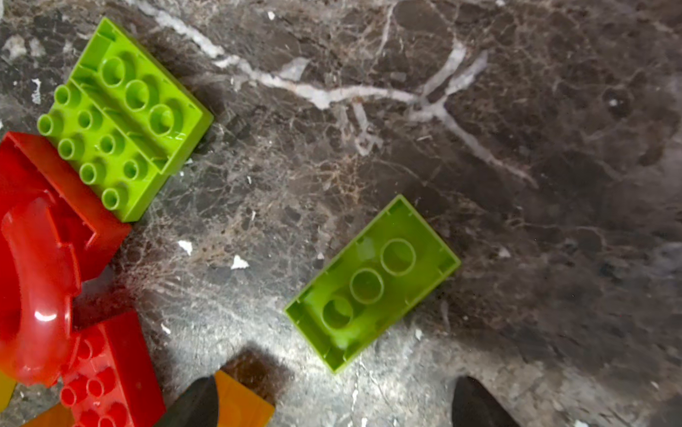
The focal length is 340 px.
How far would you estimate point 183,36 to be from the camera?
0.150 metres

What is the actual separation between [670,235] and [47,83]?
28.0 cm

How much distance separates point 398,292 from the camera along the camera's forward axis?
5.02 inches

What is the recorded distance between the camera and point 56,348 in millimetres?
142

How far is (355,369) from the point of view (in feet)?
0.478

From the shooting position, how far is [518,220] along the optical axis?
0.423 feet

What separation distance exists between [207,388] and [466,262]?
0.099 metres

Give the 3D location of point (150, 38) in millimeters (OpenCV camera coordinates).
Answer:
(-90, -77, 154)

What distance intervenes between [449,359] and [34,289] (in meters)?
0.172

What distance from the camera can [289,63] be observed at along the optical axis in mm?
142

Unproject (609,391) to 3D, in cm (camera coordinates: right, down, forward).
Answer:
(9.8, 6.1, 12.7)

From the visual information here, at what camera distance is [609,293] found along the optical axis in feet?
0.410

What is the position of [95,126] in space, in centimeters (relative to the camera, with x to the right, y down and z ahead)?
(-11.2, -3.7, 14.9)

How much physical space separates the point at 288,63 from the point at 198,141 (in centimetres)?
5.1

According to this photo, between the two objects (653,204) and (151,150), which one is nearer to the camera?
(653,204)

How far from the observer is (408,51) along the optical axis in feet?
0.434

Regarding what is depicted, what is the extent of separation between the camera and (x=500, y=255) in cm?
13.1

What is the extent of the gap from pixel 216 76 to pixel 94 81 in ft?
0.194

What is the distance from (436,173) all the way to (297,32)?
8.0 centimetres
